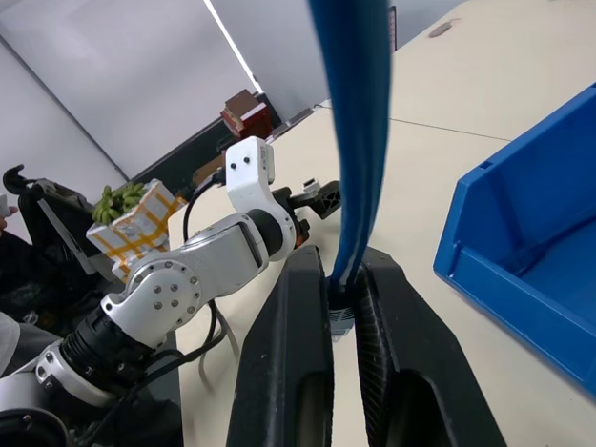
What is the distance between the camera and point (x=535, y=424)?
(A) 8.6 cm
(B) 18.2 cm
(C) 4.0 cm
(B)
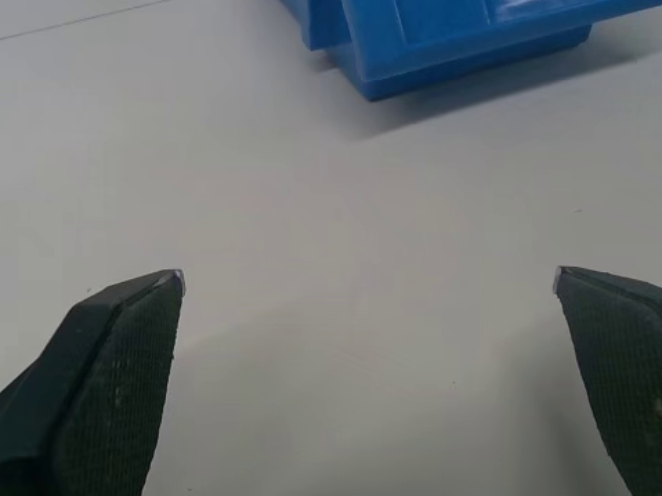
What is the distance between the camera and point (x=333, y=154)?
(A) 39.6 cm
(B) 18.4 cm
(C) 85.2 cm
(B)
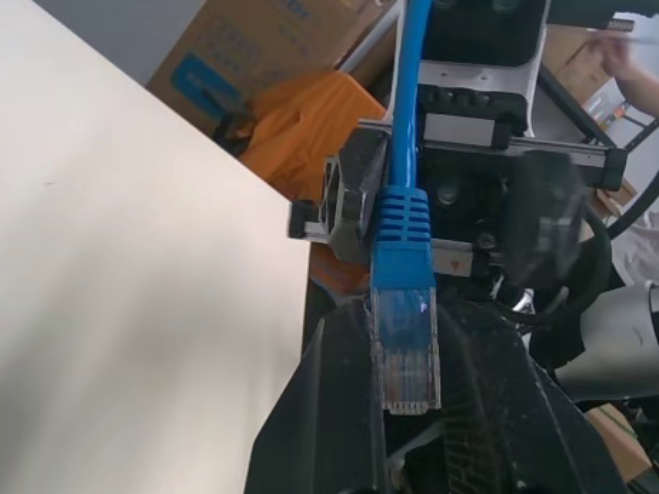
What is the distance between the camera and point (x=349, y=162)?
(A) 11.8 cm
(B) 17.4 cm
(A)
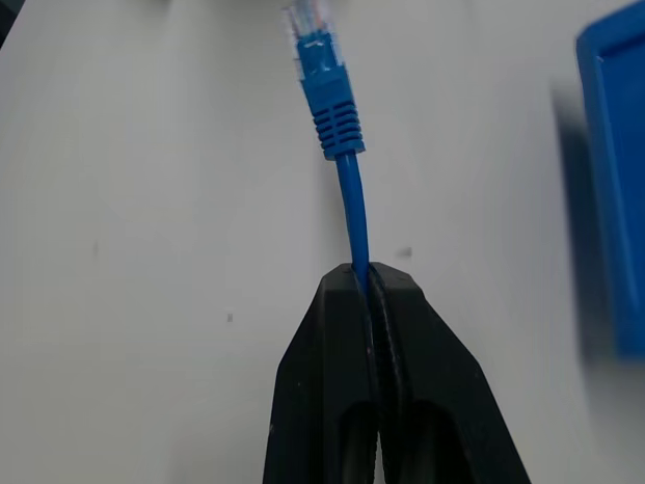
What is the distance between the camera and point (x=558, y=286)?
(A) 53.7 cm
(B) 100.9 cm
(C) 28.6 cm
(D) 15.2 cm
(D)
